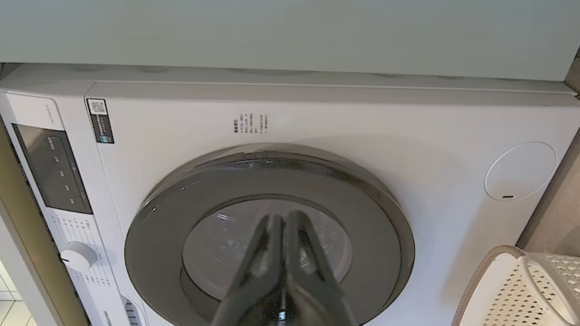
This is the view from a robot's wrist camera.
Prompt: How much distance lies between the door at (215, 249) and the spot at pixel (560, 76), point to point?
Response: 58.9 centimeters

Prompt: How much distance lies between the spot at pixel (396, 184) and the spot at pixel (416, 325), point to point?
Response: 41.3 centimeters

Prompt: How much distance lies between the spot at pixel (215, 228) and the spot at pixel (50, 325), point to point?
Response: 42.3 centimeters

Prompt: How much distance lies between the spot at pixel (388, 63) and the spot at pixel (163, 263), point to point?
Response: 48.4 centimeters

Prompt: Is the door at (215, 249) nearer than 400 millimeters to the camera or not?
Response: nope

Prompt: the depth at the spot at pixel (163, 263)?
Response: 67.0 centimeters

